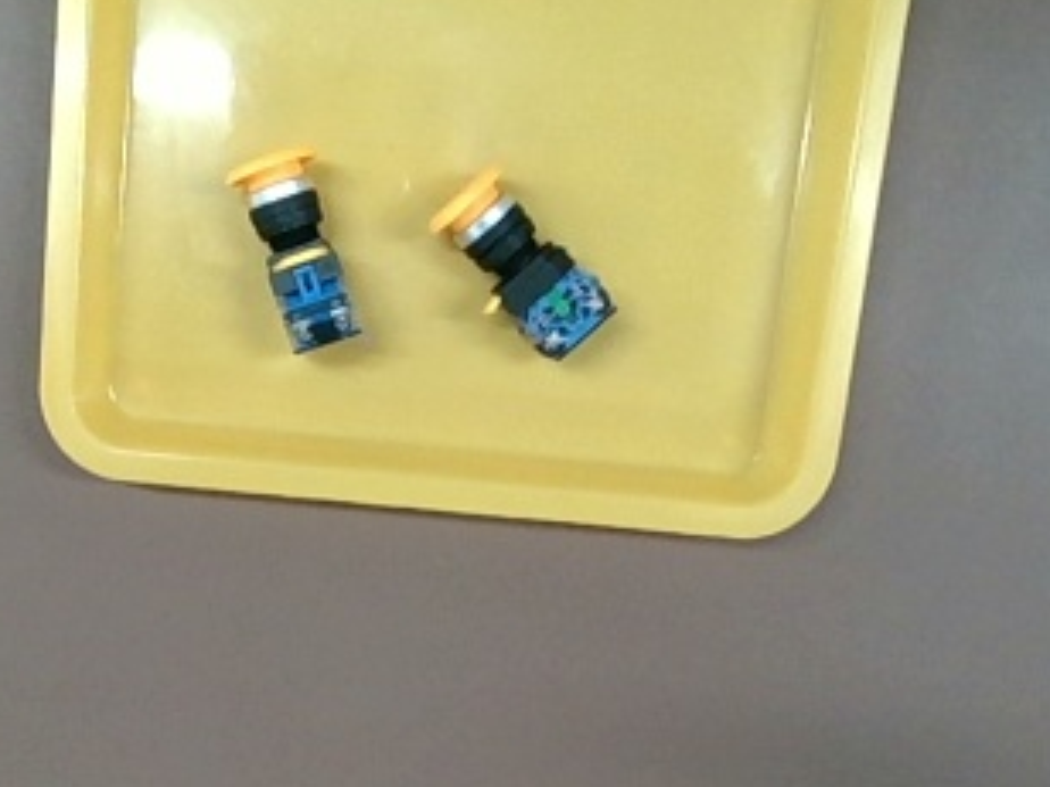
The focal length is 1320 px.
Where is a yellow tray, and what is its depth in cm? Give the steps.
Pixel: (659, 32)
Edges: (57, 133), (875, 209)
Size in pixels = √((875 - 57)² + (209 - 133)²) = 822 px
Physical size ≈ 33.6 cm
Depth = focal length · physical size / size in pixels = 1320 · 33.6 / 822 = 54.0 cm
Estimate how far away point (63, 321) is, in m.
0.552
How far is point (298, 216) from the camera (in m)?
0.532
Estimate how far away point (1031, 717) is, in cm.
59.5
